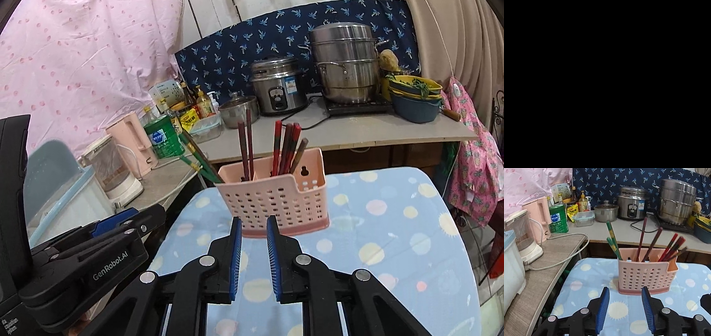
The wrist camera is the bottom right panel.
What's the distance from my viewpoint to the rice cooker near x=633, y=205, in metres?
Depth: 0.758 metres.
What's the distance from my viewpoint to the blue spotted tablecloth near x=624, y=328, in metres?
Depth: 0.261 metres.
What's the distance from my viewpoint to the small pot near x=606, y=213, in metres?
Depth: 0.782 metres.
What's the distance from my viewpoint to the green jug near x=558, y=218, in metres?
Depth: 0.627 metres.
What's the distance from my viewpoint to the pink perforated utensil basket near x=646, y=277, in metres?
Depth: 0.308 metres.
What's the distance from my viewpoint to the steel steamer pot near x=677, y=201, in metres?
Depth: 0.580 metres.
